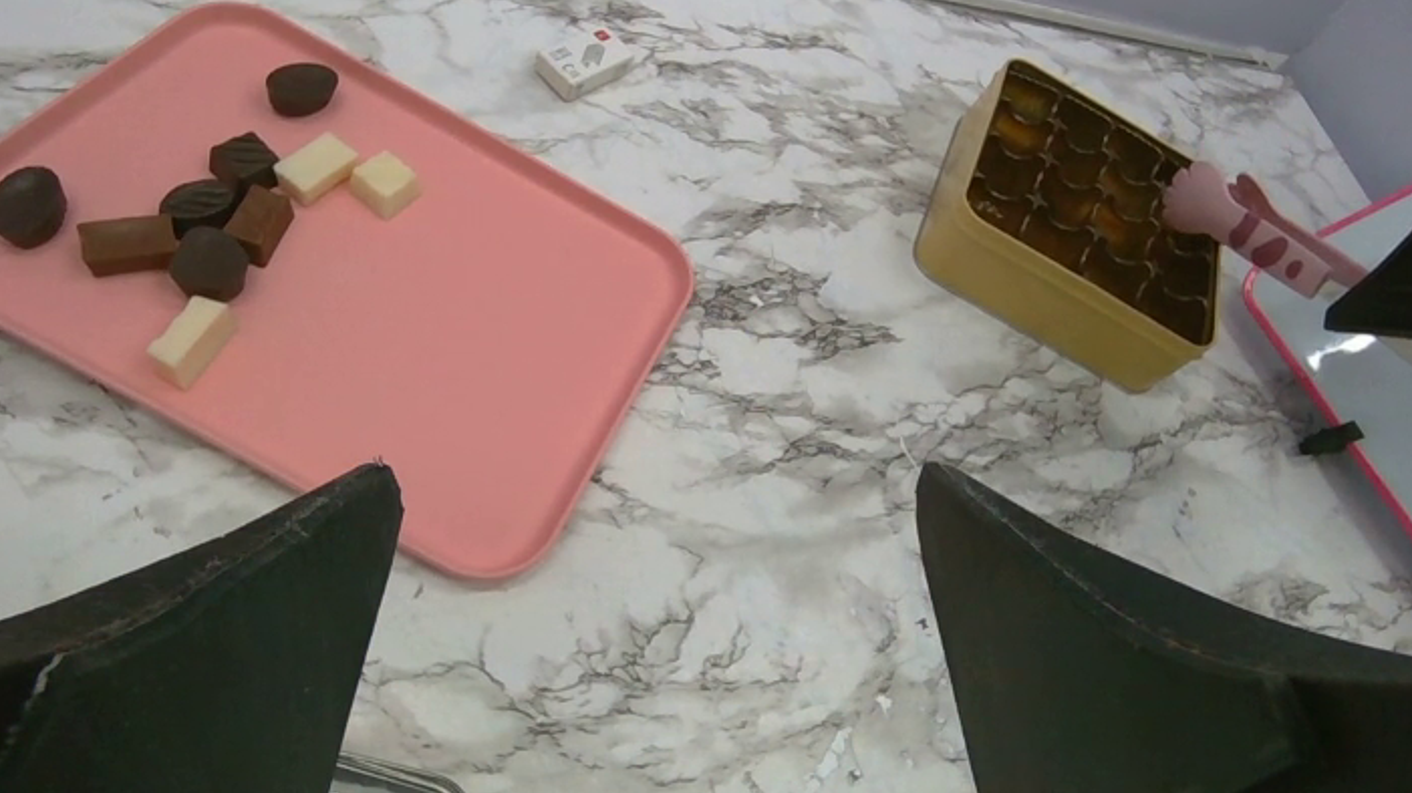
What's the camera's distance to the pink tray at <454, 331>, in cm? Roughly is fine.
approximately 43 cm
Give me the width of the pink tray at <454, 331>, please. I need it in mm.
approximately 308 mm
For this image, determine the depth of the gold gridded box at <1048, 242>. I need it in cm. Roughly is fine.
approximately 54 cm
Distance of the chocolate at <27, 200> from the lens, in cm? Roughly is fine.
approximately 37 cm
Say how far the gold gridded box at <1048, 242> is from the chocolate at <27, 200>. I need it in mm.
approximately 531 mm
